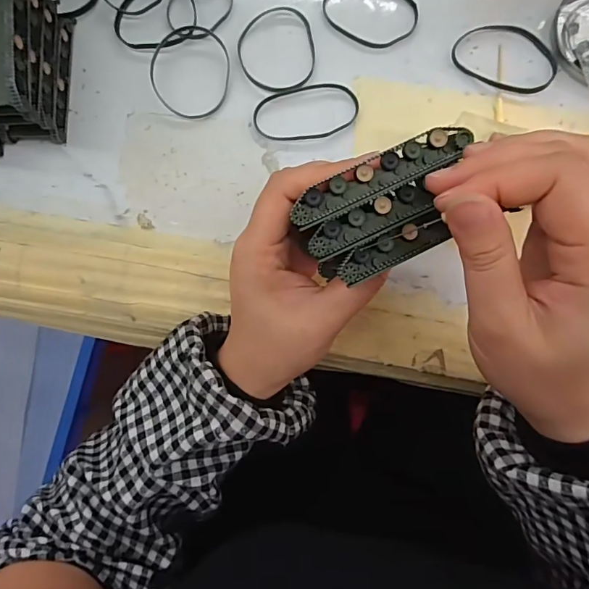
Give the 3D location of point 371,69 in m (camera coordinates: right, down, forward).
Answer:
(0.054, -0.161, 0.307)

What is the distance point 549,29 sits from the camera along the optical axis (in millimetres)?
305

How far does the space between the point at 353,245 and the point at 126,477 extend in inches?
7.66

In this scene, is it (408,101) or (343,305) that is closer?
(343,305)

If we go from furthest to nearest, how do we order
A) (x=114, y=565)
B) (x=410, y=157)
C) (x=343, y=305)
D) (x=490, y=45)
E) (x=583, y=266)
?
(x=490, y=45)
(x=114, y=565)
(x=343, y=305)
(x=410, y=157)
(x=583, y=266)

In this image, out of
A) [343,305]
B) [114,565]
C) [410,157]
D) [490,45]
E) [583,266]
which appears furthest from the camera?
[490,45]

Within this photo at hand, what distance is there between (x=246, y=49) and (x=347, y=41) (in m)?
0.073

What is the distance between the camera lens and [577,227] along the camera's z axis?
15.9 cm

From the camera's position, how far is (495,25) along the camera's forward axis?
310 millimetres

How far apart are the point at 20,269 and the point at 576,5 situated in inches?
16.83

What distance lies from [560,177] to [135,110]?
0.275 m

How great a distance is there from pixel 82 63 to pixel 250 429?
288 mm

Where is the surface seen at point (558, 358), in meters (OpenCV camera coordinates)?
(0.100, 0.023, 0.175)

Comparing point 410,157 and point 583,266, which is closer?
point 583,266

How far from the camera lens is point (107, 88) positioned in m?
0.309

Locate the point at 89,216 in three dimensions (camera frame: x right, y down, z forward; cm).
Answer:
(-14.6, -5.6, 30.2)

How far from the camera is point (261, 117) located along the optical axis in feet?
0.998

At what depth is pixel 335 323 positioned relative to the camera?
0.753ft

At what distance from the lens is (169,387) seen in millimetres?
262

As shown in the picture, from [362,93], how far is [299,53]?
2.14 inches

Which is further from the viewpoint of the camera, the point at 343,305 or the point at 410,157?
the point at 343,305

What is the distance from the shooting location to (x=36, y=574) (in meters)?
0.260

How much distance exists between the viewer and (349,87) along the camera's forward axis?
305 millimetres
